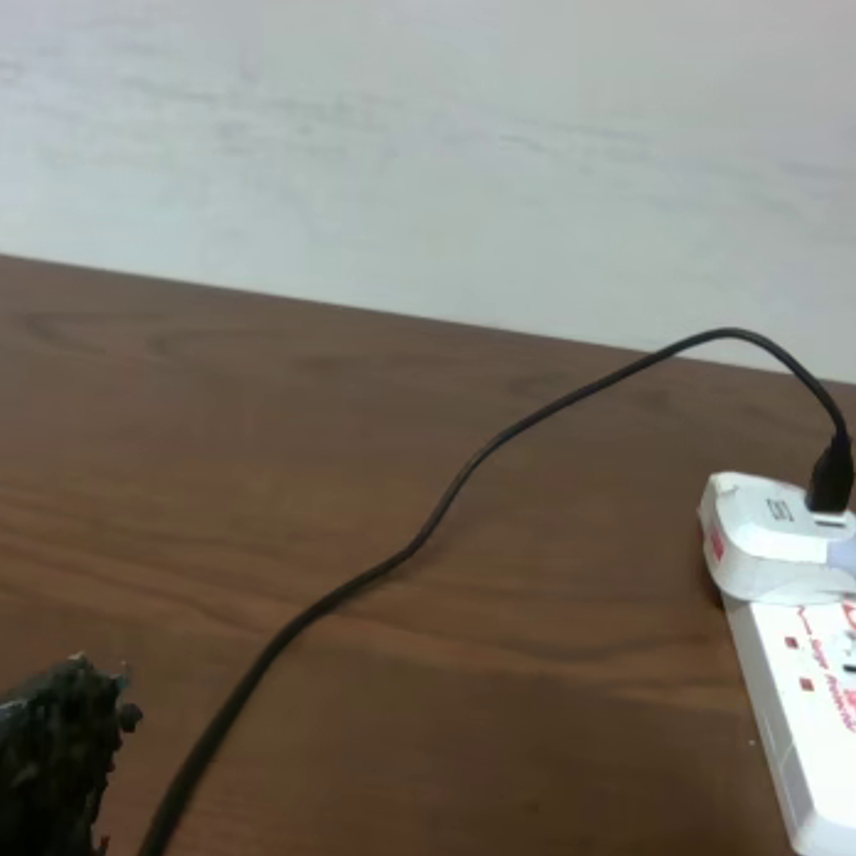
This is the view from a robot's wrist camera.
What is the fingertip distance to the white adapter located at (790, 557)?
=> ~26 cm
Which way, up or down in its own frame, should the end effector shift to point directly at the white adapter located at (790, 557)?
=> down
